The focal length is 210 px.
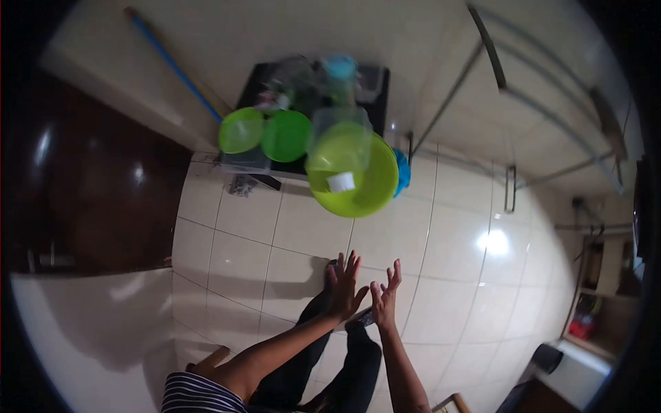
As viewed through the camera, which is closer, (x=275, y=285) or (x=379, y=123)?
(x=379, y=123)

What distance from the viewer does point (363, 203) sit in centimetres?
55.0

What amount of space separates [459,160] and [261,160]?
103.8cm

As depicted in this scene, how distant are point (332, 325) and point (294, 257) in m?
0.703

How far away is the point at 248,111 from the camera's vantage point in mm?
578

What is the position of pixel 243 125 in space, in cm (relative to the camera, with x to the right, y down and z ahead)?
(-26.1, -25.9, 57.8)

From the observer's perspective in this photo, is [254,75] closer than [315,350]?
No

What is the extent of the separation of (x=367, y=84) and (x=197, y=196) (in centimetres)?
120.2

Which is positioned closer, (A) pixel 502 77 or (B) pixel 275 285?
(A) pixel 502 77

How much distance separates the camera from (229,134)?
58.2 cm

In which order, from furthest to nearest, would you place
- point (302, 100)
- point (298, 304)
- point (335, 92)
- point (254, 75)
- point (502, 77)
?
point (298, 304), point (254, 75), point (302, 100), point (335, 92), point (502, 77)

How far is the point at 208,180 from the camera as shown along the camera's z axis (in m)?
1.202

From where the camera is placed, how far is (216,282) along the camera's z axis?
1136mm

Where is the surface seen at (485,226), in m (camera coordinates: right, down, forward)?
(0.927, 0.098, 0.990)

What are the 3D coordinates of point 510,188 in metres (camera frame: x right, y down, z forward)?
(1.133, -0.131, 0.941)

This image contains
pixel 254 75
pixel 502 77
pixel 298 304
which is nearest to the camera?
pixel 502 77

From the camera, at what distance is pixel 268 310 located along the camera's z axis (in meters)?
1.082

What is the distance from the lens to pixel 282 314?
1076 mm

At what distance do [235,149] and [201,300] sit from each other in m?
1.112

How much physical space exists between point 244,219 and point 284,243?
0.273m

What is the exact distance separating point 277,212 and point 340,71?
2.817 feet

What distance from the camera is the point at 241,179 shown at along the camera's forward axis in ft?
3.587

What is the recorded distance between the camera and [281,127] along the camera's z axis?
574mm
